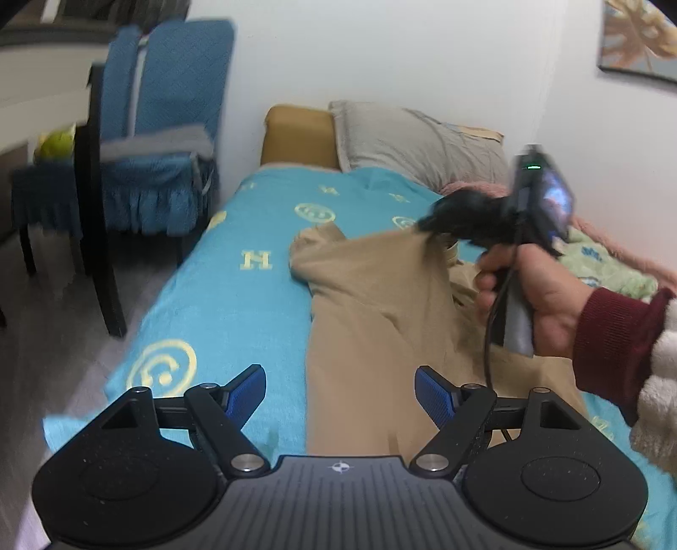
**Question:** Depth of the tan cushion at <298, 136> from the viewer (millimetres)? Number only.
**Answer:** 932

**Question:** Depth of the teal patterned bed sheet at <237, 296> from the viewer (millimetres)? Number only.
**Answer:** 339

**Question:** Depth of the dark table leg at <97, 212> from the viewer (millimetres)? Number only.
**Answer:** 520

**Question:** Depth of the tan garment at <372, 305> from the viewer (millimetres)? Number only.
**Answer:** 340

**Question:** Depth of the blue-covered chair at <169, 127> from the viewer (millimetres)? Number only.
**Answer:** 941

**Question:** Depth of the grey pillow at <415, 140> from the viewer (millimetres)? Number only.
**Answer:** 906

